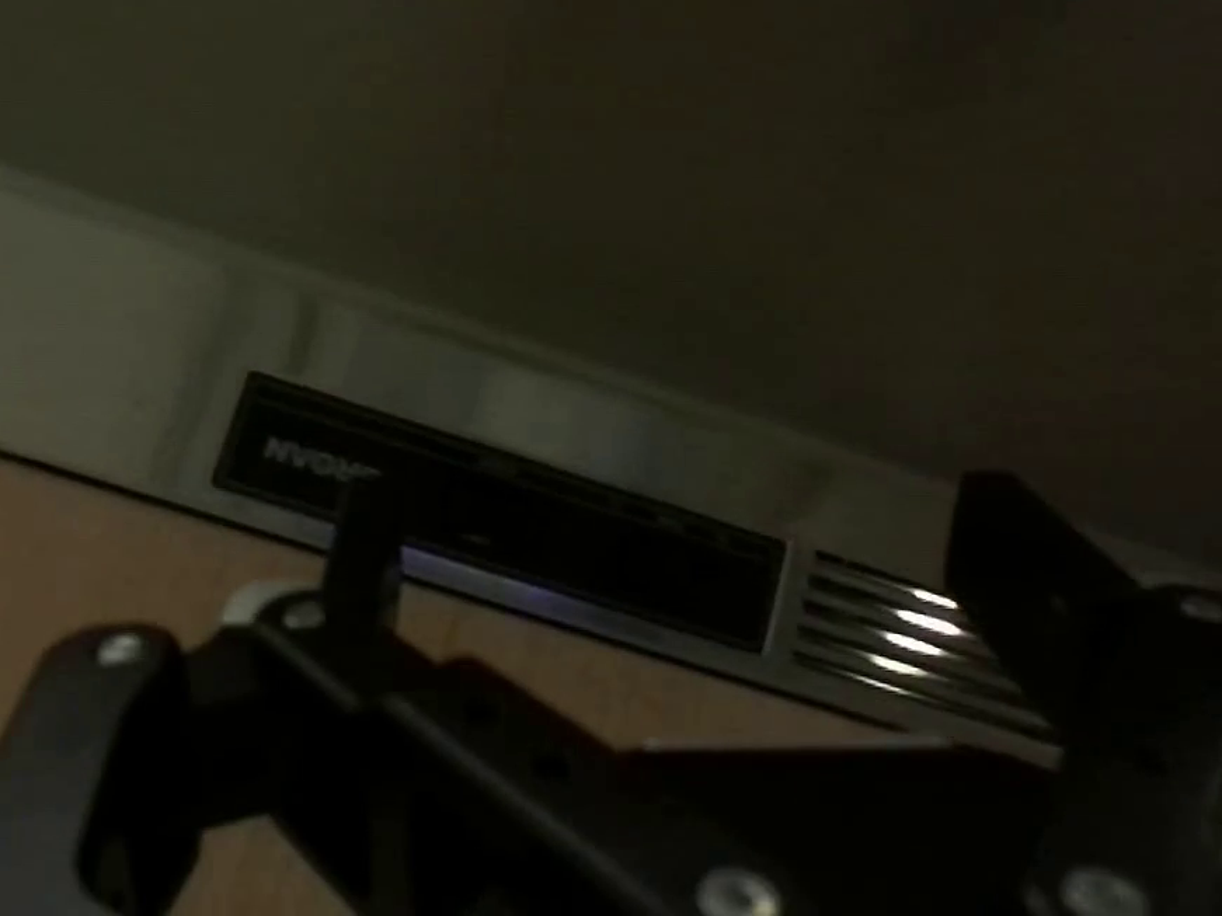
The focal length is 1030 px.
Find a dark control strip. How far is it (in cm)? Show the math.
Position in the image: (552, 537)
Edges: (230, 427), (773, 602)
Size in pixels = √((773 - 230)² + (602 - 427)²) = 571 px
Real size ≈ 15.0 cm
Depth = focal length · real size / size in pixels = 1030 · 15.0 / 571 = 27.1 cm
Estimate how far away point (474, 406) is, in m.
0.270
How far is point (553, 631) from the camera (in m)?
0.268
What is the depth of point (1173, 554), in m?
0.294
